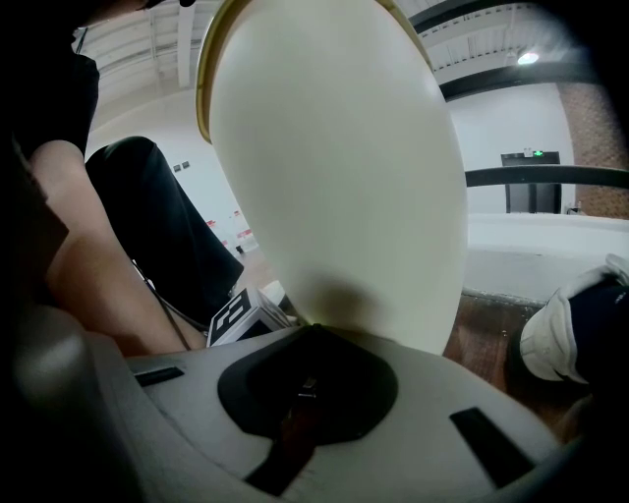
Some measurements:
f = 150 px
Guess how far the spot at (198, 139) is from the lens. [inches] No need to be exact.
~63 in
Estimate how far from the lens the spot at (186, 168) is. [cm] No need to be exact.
~160 cm
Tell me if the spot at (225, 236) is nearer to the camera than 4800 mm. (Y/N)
Y
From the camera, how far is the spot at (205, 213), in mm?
~1815 mm
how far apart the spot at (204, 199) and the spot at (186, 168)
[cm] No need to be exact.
~58 cm
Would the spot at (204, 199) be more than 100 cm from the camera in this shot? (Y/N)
Y
